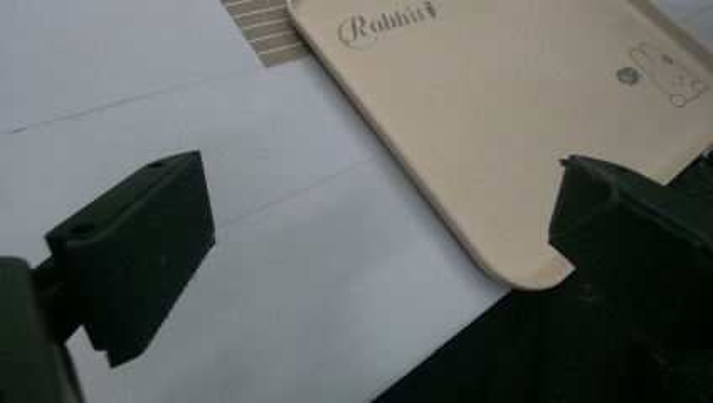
pixel (411, 294) depth value	18.7 cm
proximity winner pixel (337, 293) vs pixel (643, 220)	pixel (643, 220)
camera range to pixel (264, 128)	21.4 cm
pixel (412, 177) distance from lens	21.6 cm
measured distance pixel (643, 220) to pixel (337, 293)	13.4 cm
pixel (461, 363) observed depth	18.9 cm
est. distance pixel (461, 363) to pixel (412, 177)	10.5 cm
